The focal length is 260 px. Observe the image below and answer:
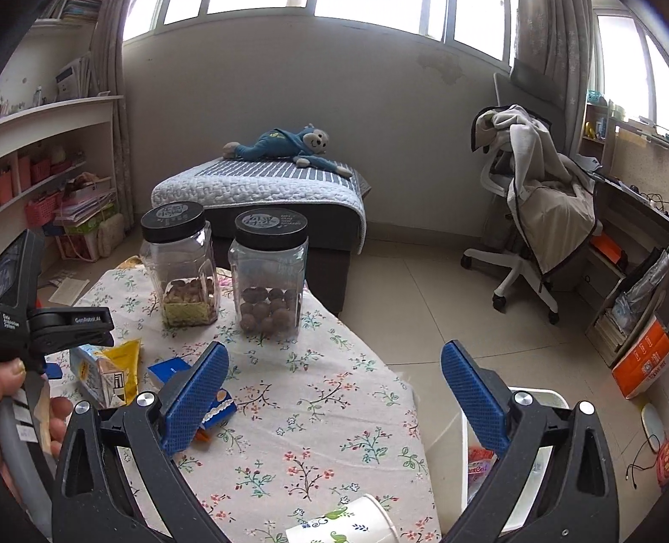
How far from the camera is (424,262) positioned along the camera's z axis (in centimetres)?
115.8

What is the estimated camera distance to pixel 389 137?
103.7cm

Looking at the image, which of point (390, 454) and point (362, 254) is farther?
point (362, 254)

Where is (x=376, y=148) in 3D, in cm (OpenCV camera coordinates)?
(18.6, -54.6, 106.4)

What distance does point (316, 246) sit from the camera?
617 mm

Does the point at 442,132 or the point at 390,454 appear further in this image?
the point at 442,132

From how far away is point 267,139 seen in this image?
783 mm

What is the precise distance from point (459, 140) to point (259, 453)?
1.346 metres

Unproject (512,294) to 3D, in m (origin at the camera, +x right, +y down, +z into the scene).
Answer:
(0.820, 0.108, 1.011)

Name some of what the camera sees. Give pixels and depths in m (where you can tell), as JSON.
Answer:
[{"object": "carton", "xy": [98, 373]}, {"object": "plush monkey", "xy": [289, 140], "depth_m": 0.798}, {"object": "blue box", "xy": [174, 370]}, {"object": "office chair", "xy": [519, 261], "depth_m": 0.986}, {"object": "paper cup", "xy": [344, 527]}, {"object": "white bin", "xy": [544, 395], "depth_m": 0.285}]

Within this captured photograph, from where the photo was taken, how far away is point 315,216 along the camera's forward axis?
1.866 feet

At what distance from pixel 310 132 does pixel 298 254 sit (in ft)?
2.238

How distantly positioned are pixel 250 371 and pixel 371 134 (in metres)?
1.059

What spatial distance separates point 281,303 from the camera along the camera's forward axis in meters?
0.331

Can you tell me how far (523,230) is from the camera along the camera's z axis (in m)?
0.684

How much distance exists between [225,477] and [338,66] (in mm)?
1261

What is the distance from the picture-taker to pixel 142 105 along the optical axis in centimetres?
81.3

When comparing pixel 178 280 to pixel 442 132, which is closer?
pixel 178 280
